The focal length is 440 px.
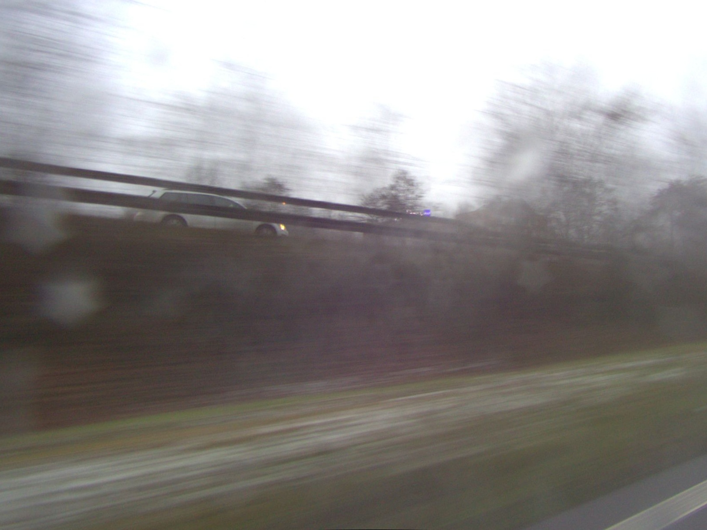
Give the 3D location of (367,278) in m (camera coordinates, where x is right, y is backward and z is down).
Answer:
(0.34, -9.90, 0.28)

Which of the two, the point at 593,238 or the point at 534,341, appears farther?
the point at 593,238

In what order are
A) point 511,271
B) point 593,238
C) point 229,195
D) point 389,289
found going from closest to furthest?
point 229,195
point 389,289
point 511,271
point 593,238

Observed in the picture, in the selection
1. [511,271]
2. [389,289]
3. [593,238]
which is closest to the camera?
[389,289]

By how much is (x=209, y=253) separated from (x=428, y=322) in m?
4.93

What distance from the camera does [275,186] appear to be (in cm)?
815

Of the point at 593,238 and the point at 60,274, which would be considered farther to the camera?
the point at 593,238

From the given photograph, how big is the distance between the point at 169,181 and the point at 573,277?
10.1m

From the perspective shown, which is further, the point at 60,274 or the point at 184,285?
the point at 184,285

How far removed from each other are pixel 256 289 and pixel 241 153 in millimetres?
2468

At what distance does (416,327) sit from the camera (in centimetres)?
969

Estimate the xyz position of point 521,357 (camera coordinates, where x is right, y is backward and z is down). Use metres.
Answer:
(3.48, -8.84, 1.83)

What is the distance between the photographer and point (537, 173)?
35.4 ft

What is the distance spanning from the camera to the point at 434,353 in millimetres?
8830

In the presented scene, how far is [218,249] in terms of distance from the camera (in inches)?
366

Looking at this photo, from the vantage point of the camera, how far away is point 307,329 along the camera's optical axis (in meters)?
8.65

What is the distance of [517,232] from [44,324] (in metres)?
10.6

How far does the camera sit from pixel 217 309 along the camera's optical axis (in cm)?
792

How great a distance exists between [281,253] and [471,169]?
5.66 meters

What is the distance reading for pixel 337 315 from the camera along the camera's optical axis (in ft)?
30.3

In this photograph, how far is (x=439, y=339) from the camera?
9.51m

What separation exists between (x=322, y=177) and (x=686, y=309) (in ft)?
44.8

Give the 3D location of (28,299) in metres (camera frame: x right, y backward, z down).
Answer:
(-5.13, -7.16, 0.53)
